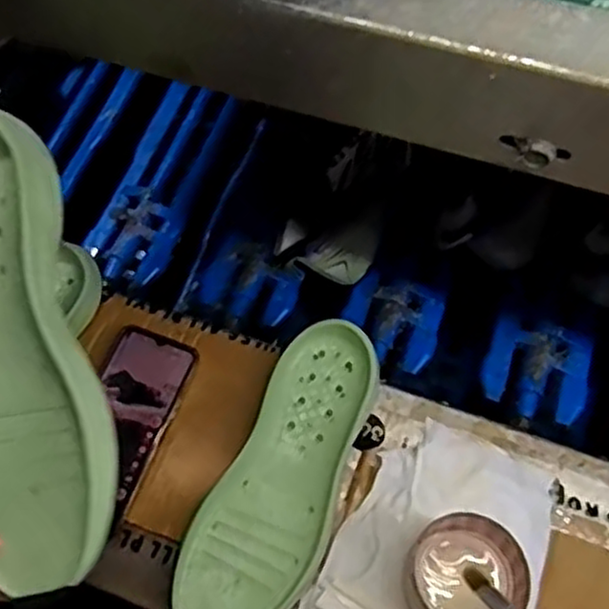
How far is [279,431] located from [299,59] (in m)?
0.33

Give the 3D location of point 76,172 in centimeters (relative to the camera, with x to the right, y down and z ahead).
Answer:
(-25.5, -14.8, 79.7)

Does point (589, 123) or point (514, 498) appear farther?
point (514, 498)

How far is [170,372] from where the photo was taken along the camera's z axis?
629 mm

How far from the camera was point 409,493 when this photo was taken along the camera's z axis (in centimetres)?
59.7

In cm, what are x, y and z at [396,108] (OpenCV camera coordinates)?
(4.5, -9.7, 35.7)

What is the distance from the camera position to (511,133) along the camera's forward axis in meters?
0.35

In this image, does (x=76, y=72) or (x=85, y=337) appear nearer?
(x=85, y=337)

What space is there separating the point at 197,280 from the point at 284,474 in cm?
23.0

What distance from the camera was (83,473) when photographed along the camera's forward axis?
1.231 feet

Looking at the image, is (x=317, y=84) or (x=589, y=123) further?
(x=317, y=84)

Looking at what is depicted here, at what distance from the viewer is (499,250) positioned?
2.304 feet

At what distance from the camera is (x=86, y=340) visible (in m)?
0.66

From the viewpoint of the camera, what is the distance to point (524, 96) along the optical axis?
325 millimetres

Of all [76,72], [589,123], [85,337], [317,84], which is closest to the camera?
[589,123]

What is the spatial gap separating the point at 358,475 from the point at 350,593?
9.0 centimetres

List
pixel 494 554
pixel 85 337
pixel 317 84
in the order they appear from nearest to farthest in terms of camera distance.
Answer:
pixel 317 84
pixel 494 554
pixel 85 337

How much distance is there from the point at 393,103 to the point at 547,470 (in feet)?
1.25

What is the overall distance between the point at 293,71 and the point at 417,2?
73mm

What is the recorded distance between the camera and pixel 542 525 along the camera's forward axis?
0.58 metres

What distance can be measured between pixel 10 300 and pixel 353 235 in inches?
14.63

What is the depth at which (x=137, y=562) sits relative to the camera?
591 mm

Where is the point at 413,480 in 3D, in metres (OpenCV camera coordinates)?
(0.088, 0.142, 0.600)
